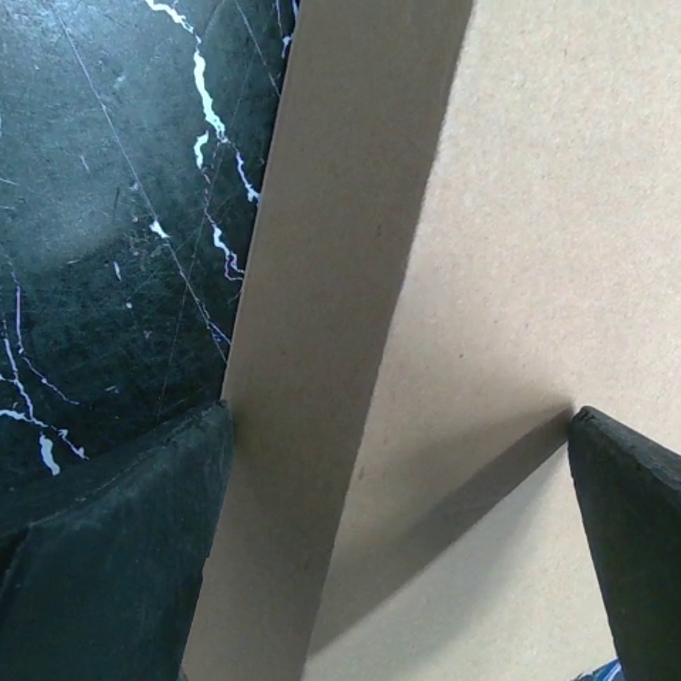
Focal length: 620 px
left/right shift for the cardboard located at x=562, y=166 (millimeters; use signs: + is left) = -33
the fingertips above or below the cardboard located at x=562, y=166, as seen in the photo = below
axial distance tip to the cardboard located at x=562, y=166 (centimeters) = 2.1
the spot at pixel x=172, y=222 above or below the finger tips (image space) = above
